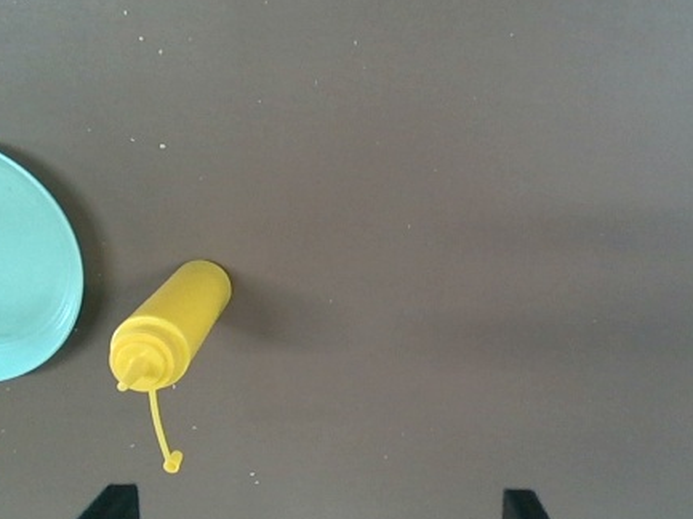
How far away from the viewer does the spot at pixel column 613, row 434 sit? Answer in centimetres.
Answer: 53.4 centimetres
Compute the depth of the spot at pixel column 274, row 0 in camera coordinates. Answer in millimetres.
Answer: 446 millimetres
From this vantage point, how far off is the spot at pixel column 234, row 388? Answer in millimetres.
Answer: 530 millimetres
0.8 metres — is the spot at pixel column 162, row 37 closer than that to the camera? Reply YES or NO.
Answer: YES
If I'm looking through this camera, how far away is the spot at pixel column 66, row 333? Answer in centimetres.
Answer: 49.2 centimetres
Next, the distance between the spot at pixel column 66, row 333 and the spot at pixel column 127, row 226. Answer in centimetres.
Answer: 9.7 centimetres
